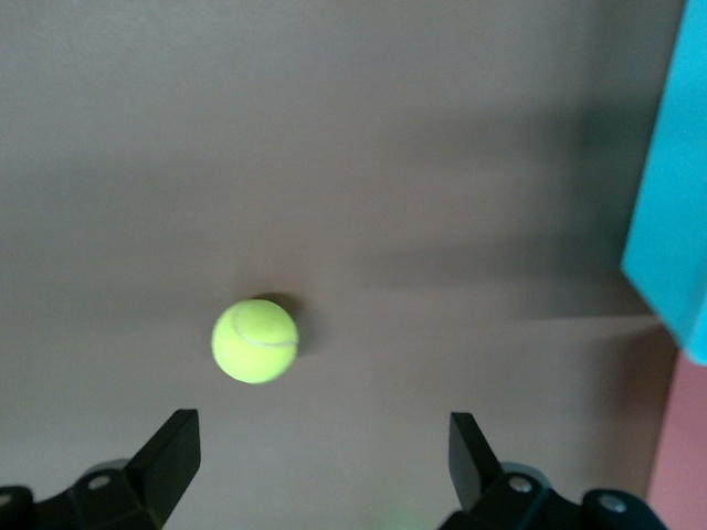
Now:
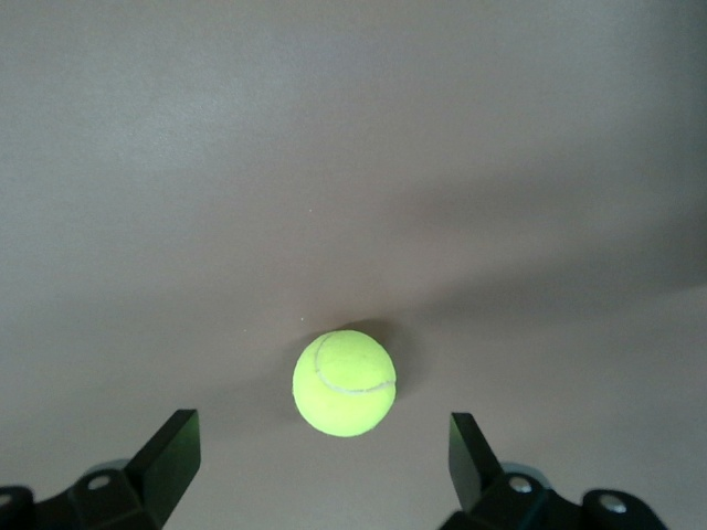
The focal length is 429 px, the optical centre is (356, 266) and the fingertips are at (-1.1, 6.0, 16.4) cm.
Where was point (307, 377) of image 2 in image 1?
[225, 330]
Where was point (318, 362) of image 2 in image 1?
[236, 320]
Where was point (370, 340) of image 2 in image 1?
[281, 309]
